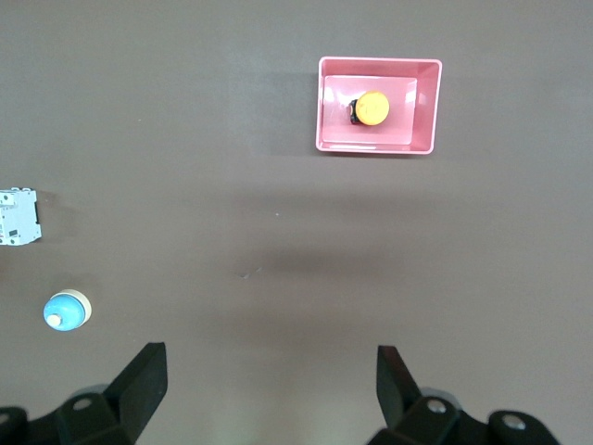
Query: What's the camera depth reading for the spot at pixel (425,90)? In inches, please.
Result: 18.1 in
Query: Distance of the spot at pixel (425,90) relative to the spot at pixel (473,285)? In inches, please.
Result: 11.9 in
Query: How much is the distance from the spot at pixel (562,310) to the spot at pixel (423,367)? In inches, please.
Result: 9.3 in
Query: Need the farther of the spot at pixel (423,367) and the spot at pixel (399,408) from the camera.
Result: The spot at pixel (423,367)
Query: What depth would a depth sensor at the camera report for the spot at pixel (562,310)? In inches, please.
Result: 22.1 in
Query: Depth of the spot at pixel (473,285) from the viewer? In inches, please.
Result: 21.9 in
